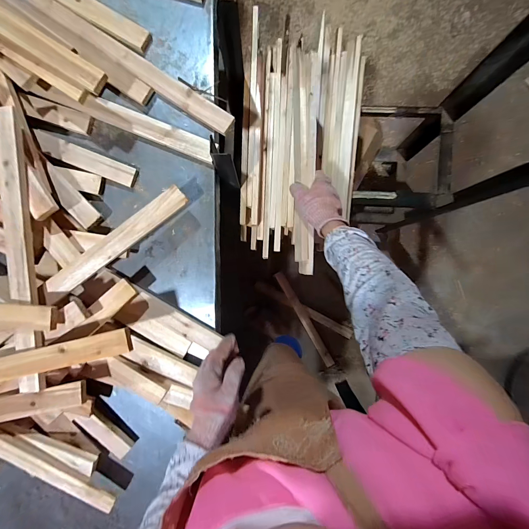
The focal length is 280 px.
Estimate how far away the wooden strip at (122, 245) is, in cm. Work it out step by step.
Edge pixels: (45, 296), (183, 193)
Real size ≈ 32.2 cm
Size in pixels = sqrt((183 - 45)^2 + (296 - 193)^2) = 172 px
Distance from the camera = focal length * real size / size in pixels = 280 * 32.2 / 172 = 52.4 cm
